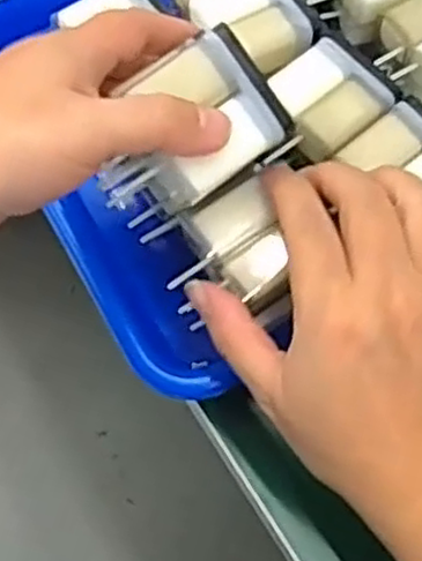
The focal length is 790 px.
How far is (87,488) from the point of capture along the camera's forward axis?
1.093 meters

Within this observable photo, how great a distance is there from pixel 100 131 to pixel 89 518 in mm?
915

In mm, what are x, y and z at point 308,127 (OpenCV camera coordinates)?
(43, -67, 346)

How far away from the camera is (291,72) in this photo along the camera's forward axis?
357 millimetres

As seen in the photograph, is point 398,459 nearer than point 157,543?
Yes

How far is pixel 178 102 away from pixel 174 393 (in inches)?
5.28

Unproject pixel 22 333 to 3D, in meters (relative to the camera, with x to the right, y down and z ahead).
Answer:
(-0.264, 0.074, 1.133)

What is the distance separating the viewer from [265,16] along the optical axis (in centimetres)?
36.7

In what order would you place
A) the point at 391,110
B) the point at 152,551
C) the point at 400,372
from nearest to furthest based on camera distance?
the point at 400,372 → the point at 391,110 → the point at 152,551

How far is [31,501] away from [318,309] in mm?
915

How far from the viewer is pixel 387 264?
27.4cm

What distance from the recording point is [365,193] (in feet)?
0.935

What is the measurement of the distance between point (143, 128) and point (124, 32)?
61mm

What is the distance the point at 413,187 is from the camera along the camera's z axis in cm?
28.6

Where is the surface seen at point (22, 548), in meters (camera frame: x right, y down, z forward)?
(-0.250, 0.358, 1.078)

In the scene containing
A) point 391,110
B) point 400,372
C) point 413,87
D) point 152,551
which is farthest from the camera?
point 152,551

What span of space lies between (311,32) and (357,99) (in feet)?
0.144

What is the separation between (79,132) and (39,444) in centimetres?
92.8

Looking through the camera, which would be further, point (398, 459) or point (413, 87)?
point (413, 87)

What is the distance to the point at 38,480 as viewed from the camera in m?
1.102

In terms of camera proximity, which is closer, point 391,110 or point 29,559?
point 391,110

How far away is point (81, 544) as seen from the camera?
107.3 centimetres

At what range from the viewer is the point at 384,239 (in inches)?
10.84
